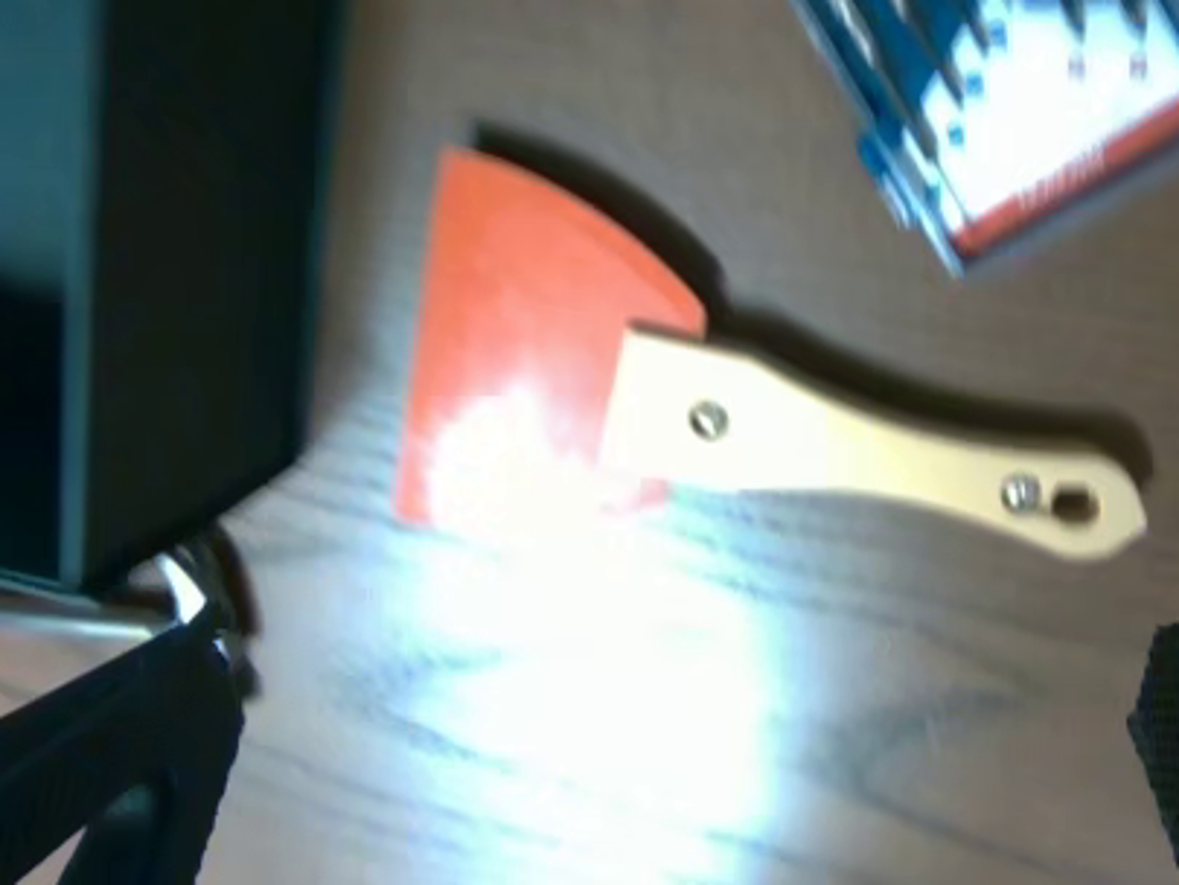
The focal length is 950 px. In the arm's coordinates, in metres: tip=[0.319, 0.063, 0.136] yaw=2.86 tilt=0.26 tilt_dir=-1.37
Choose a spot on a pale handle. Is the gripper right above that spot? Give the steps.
Pale handle: at (717, 423)
Spot straight below the gripper: (751, 394)
Gap right in the image ≈ -0.008 m
Gap up in the image ≈ -0.009 m
Image right, in the arm's axes = (cos(yaw), sin(yaw)) = (cos(2.86), sin(2.86)) = (-0.961, 0.278)
Image up, in the arm's axes = (-sin(yaw), cos(yaw)) = (-0.278, -0.961)
Move = gap right × image right + gap up × image up = -0.008 × (-0.961, 0.278) + (-0.009) × (-0.278, -0.961) = (0.010, 0.006) m
Goal = tip + move = (0.319, 0.063) + (0.010, 0.006) = (0.329, 0.069) m
Length of the move = √(0.010² + 0.006²) = 0.012 m
Lined up (within 0.02 m)? 0.012 < 0.02, so yes
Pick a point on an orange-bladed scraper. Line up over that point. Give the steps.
Orange-bladed scraper: at (580, 406)
Spot straight below the gripper: (751, 394)
Gap right in the image ≈ -0.043 m
Gap up in the image ≈ -0.006 m
Image right, in the arm's axes = (cos(yaw), sin(yaw)) = (cos(2.86), sin(2.86)) = (-0.961, 0.278)
Image up, in the arm's axes = (-sin(yaw), cos(yaw)) = (-0.278, -0.961)
Move = gap right × image right + gap up × image up = -0.043 × (-0.961, 0.278) + (-0.006) × (-0.278, -0.961) = (0.043, -0.006) m
Goal = tip + move = (0.319, 0.063) + (0.043, -0.006) = (0.362, 0.057) m
Length of the move = √(0.043² + (-0.006)²) = 0.043 m
Lined up to begin with (within 0.02 m)? 0.043 ≥ 0.02, so no
